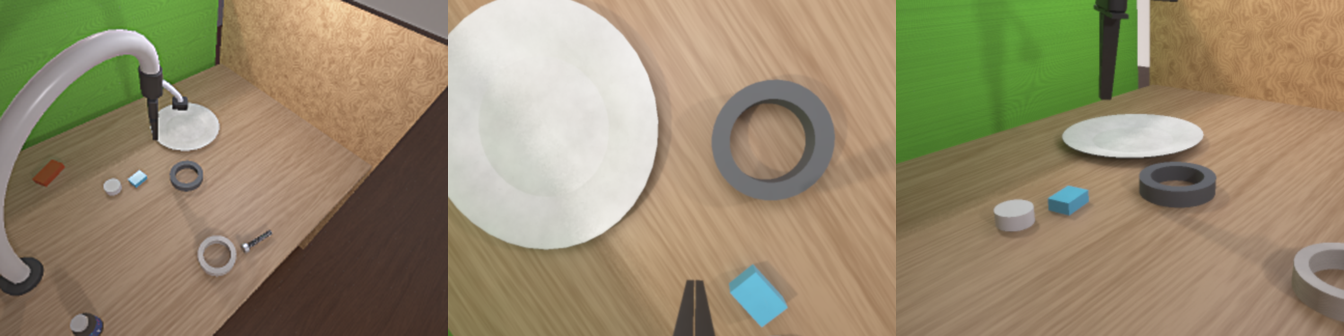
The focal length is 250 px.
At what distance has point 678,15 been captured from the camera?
24.7cm

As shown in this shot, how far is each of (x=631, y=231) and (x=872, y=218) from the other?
0.248 m

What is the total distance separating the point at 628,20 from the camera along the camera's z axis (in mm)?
256

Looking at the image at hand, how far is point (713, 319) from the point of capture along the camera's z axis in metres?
0.266

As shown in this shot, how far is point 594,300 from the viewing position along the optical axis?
288 mm

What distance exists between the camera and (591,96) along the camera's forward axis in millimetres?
265

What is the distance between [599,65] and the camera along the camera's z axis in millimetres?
255

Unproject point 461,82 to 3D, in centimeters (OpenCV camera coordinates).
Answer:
(-22.3, -9.0, 28.1)

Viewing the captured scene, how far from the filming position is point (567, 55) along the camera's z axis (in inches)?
10.38

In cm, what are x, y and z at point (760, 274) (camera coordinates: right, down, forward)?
(9.3, 11.0, 24.7)

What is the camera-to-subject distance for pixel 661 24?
25.1 cm

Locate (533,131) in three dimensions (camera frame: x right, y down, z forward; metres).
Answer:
(-0.148, -0.040, 0.279)

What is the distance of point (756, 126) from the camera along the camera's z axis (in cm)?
24.2
